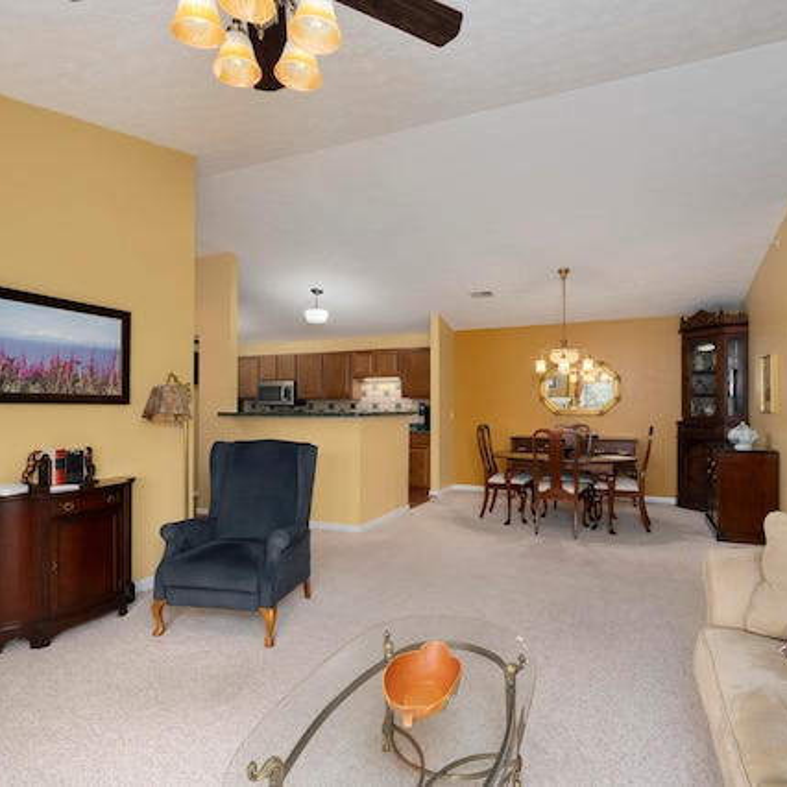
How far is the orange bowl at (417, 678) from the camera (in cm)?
150.9
